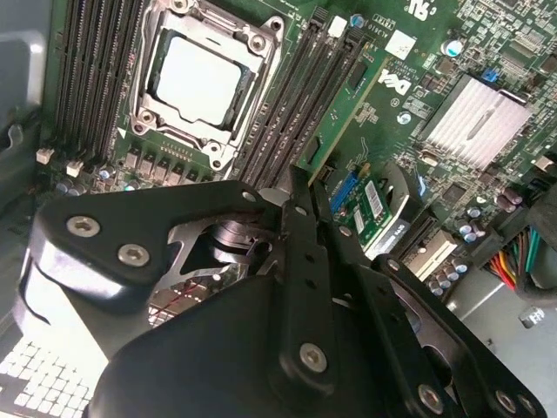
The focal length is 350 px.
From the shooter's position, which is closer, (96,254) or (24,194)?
(96,254)

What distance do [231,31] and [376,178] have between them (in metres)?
0.12

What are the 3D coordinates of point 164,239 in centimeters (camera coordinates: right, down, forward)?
(-2.7, 0.8, 8.2)

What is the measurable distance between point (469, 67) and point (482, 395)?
0.586 feet

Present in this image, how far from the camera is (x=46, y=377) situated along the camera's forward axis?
19.5cm

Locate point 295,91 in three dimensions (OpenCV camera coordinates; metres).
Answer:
(0.011, -0.069, 0.205)

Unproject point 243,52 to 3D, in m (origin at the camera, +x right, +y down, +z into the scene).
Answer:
(-0.019, -0.087, 0.194)

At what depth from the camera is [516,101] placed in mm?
194

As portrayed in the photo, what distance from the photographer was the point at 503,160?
22.1 cm

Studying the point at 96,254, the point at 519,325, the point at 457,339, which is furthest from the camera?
the point at 519,325

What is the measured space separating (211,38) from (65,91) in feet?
0.34

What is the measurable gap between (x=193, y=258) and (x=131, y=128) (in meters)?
0.16

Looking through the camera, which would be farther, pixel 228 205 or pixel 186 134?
pixel 186 134

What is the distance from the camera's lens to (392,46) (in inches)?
7.55

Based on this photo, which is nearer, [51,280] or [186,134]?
[51,280]

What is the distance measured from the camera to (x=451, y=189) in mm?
233

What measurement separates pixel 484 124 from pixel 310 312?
182mm

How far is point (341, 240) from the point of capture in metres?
0.12

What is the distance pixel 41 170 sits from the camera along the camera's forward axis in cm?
24.9

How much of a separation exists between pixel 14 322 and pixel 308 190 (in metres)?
0.20

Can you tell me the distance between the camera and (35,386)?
0.19m

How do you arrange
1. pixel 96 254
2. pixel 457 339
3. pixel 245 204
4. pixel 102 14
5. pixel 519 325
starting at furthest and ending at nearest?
pixel 519 325 → pixel 102 14 → pixel 245 204 → pixel 457 339 → pixel 96 254

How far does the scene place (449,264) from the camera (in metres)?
0.26
